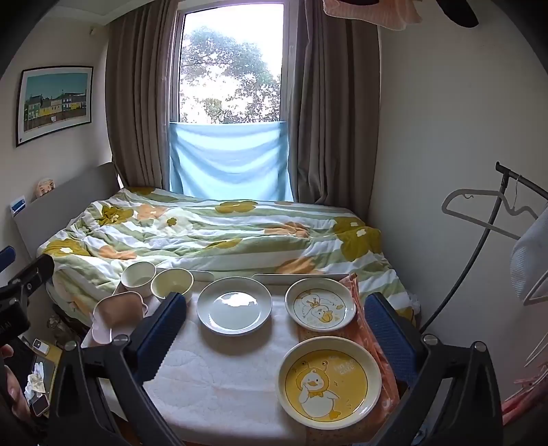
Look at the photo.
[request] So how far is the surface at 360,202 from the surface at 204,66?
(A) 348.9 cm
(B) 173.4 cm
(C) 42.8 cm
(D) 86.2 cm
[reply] B
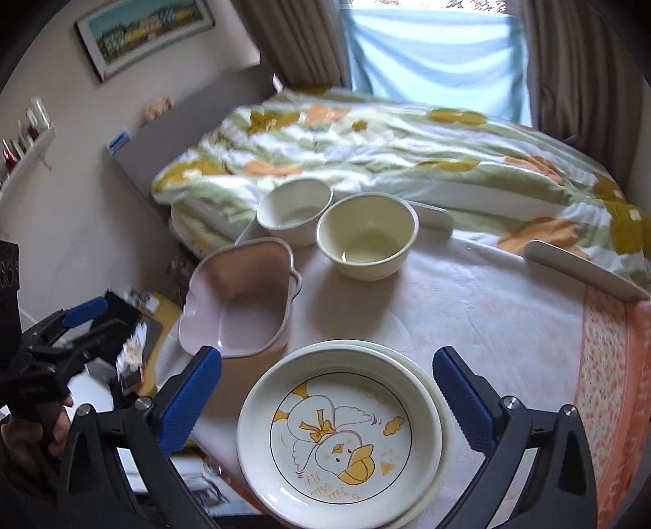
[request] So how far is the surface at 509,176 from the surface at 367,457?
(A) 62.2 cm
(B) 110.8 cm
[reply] A
